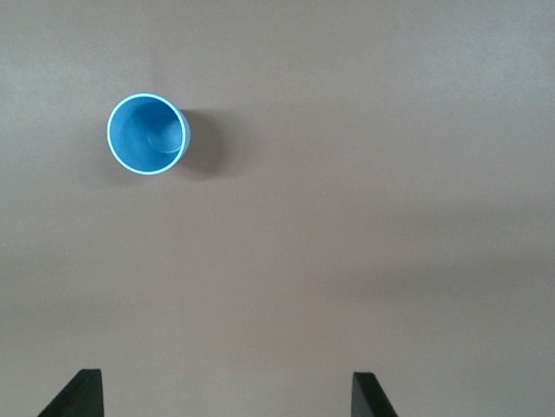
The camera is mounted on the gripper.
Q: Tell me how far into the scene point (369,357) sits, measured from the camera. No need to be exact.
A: 579 mm
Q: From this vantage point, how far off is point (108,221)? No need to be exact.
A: 533 mm
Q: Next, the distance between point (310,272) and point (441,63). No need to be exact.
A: 298 mm
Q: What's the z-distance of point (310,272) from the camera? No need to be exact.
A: 555 mm
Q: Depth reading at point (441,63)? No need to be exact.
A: 513 mm
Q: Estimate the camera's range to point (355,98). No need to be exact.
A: 517 mm
